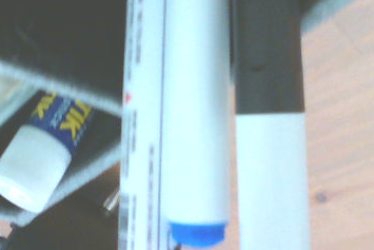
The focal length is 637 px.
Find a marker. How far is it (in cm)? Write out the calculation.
Location: (272, 154)
Edges: (237, 151), (306, 148)
Size in the image = sqrt((306 - 237)^2 + (151 - 148)^2) = 69 px
Actual size: about 1.3 cm
Distance = focal length * actual size / size in the image = 637 * 1.3 / 69 = 12.0 cm
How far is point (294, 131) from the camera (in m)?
0.124
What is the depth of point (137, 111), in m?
0.146
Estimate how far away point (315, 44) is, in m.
0.231
